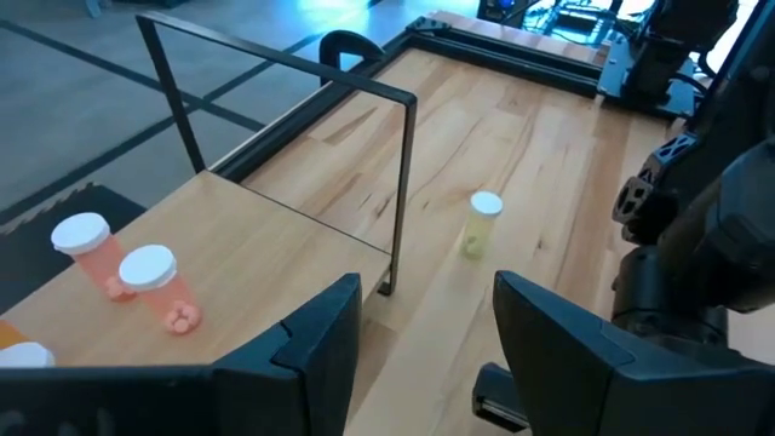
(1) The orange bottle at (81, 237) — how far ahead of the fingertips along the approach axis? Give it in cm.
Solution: ~10.6 centimeters
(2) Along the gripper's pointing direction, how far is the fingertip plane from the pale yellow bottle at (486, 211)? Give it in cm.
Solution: ~20.5 centimeters
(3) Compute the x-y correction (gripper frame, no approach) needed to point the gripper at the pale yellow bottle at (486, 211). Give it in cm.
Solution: Right: 6.5 centimeters, down: 4.5 centimeters
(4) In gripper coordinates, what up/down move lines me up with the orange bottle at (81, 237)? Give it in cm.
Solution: Down: 2.8 centimeters
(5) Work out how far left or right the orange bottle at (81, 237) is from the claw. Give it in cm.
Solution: Left: 18.6 centimeters
